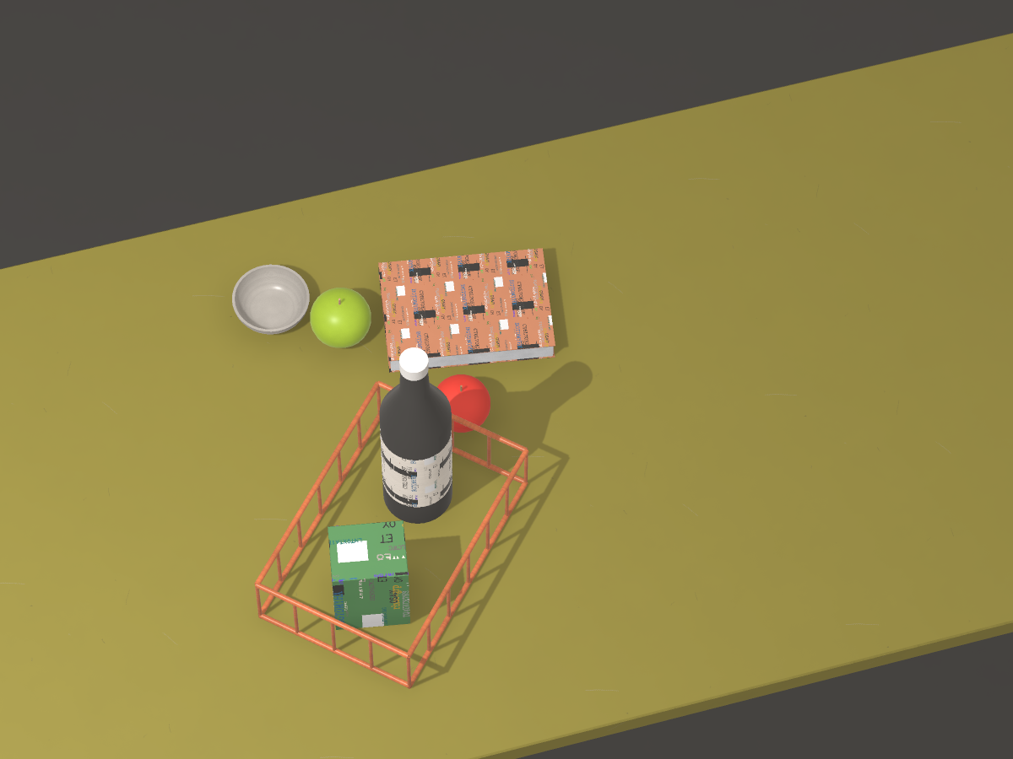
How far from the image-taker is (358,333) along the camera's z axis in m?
4.308

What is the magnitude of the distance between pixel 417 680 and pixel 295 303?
18.98 inches

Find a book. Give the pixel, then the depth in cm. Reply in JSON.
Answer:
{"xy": [468, 309], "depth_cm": 434.0}

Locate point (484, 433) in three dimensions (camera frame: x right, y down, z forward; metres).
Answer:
(-0.023, 0.058, 4.203)

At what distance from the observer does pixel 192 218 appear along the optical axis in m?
5.163

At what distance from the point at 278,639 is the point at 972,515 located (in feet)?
2.527

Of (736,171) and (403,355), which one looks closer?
(403,355)

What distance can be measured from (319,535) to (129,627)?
0.230 m

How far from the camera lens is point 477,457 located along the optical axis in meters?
4.274

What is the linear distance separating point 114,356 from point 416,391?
1.538ft

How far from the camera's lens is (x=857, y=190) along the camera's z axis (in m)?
4.450

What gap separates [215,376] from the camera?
14.198 feet

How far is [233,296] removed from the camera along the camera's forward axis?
434.3 cm

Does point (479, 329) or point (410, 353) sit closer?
point (410, 353)

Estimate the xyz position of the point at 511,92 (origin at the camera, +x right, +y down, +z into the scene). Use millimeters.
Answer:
(6, -389, 5261)

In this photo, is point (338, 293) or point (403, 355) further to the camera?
point (338, 293)

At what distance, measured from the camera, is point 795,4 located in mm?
5333

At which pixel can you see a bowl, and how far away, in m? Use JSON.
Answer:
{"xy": [270, 298], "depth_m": 4.371}

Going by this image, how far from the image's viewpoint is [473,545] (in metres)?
4.139
